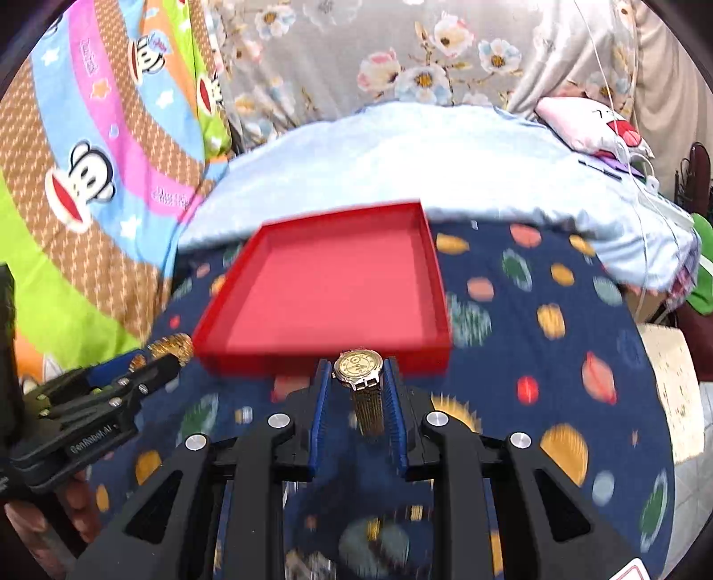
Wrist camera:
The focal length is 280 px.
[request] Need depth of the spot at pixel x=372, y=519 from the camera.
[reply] 15.1 cm
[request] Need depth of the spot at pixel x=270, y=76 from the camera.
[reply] 81.0 cm
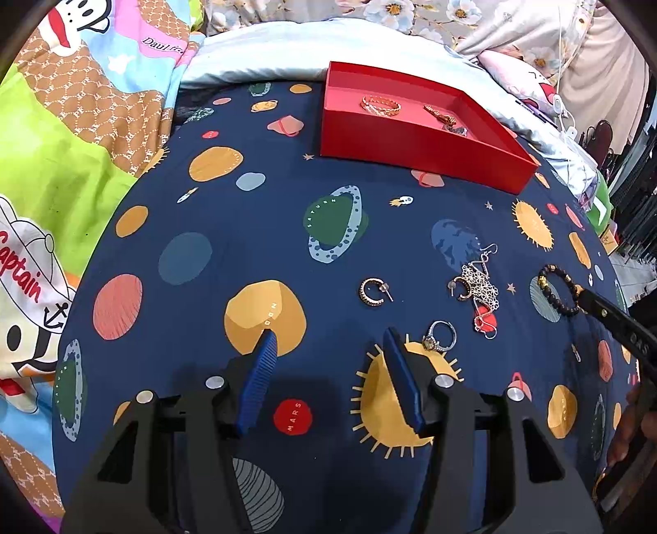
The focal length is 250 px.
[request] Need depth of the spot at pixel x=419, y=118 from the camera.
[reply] 31.0 cm
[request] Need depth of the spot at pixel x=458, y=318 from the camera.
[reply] 14.8 cm
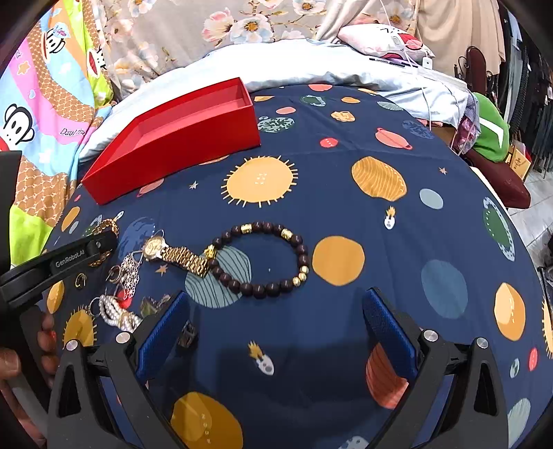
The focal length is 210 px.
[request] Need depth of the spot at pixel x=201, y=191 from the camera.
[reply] 19.6 cm
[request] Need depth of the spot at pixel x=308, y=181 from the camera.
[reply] 18.1 cm
